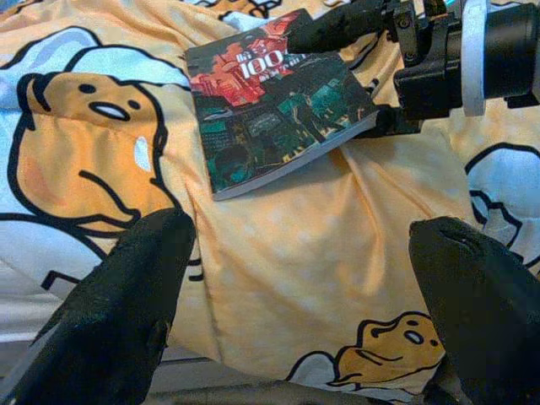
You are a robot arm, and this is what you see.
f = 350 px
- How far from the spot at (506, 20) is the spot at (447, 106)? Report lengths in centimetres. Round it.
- 5 centimetres
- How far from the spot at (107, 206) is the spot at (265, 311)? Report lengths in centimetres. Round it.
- 16 centimetres
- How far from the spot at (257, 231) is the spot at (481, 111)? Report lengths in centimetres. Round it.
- 17 centimetres
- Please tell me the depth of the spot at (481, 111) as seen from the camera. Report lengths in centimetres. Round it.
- 19 centimetres
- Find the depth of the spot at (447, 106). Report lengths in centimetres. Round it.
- 20 centimetres
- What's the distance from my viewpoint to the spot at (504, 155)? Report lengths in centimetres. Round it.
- 31 centimetres
